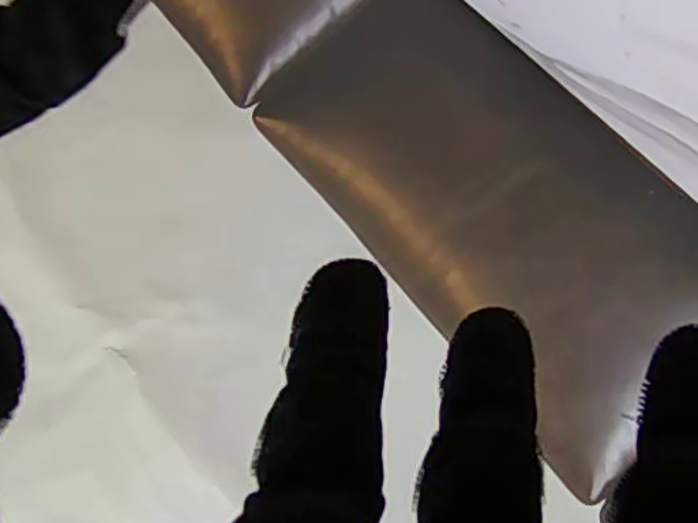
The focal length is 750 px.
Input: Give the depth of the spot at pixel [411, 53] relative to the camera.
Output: 22 in.
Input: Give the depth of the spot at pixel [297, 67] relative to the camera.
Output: 23 in.
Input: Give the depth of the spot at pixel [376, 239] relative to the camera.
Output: 21 in.
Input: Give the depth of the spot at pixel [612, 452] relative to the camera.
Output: 18 in.
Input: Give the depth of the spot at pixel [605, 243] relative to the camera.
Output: 19 in.
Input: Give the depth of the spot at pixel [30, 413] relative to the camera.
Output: 23 in.
